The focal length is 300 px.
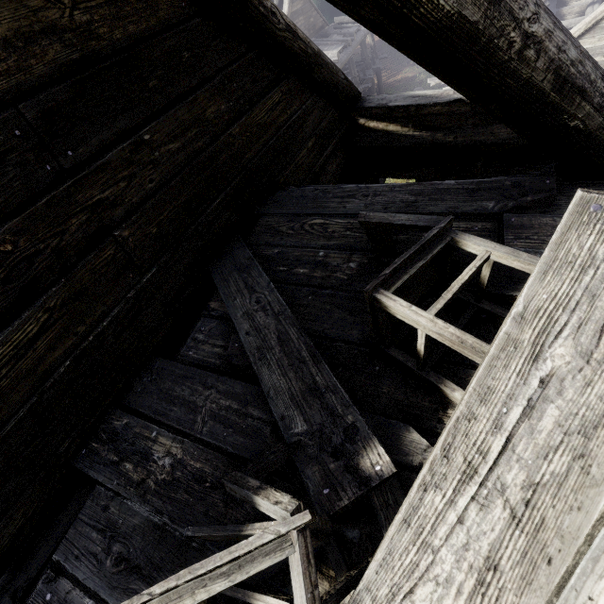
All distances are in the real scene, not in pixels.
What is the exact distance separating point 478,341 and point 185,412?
1.64 metres

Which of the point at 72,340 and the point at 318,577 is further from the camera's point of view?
the point at 72,340

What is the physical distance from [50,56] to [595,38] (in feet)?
59.5

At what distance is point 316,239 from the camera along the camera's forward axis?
8.30 ft

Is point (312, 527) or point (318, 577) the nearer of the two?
point (312, 527)

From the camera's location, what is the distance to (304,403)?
5.11 feet

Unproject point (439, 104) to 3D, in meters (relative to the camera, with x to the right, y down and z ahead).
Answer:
(1.91, -2.75, 4.20)

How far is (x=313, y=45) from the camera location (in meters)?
3.40

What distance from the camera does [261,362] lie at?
1803mm

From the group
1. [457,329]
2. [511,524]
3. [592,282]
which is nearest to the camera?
[511,524]

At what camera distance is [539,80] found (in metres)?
1.57

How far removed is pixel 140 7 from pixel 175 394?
245 centimetres

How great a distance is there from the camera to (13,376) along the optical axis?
1.59 m

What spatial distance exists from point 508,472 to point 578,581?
226 mm

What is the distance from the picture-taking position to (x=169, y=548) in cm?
148

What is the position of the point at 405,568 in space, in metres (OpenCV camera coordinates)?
(0.30, 0.78, 0.88)

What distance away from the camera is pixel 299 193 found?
116 inches

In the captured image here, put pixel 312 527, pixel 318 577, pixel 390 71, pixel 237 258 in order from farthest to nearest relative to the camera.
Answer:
pixel 390 71 → pixel 237 258 → pixel 318 577 → pixel 312 527

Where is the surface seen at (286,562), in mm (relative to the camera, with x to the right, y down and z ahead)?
(-65, 1087, 1258)

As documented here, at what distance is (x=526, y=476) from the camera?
0.81 metres

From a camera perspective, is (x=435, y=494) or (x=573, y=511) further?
(x=435, y=494)

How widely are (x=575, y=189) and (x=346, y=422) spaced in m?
2.27

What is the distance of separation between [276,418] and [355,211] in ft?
5.89
